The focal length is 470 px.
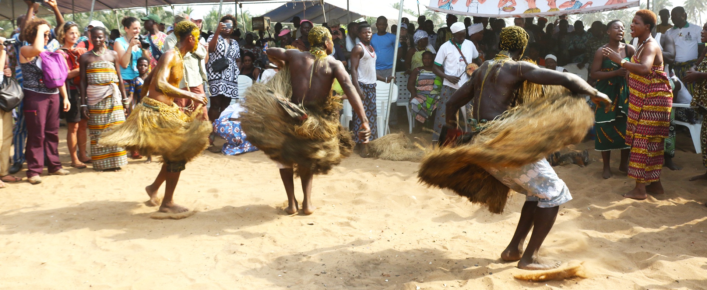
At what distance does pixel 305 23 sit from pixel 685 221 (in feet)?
20.1

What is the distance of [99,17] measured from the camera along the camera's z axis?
22234 mm

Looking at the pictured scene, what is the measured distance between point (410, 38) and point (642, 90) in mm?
5232

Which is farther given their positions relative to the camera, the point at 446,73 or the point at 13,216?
the point at 446,73

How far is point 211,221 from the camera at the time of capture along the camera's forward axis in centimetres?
450

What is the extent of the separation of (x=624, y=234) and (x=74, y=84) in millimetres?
6916

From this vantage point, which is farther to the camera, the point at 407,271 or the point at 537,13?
the point at 537,13

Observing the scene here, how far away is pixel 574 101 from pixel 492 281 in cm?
131

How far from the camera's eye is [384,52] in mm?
8633

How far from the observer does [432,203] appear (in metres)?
5.12

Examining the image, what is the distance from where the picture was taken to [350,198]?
207 inches

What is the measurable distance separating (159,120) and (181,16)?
460 cm

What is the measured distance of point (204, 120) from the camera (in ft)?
14.9

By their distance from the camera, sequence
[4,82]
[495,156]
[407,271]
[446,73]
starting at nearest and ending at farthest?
[495,156] → [407,271] → [4,82] → [446,73]

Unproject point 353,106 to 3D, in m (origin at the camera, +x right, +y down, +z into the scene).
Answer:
(0.00, -0.34, 4.16)

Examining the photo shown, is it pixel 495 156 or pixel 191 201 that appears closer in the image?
pixel 495 156

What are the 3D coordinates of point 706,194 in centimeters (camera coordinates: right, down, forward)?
(398, 55, 528)

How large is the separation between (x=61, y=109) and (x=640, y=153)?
8213 mm

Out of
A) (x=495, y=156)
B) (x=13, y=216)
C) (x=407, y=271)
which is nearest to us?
(x=495, y=156)

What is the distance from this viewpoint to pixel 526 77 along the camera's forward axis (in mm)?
3109

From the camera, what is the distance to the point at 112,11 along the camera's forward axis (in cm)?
1566

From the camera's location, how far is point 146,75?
698cm

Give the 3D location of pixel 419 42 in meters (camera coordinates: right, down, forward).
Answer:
(1.23, -1.91, 8.71)
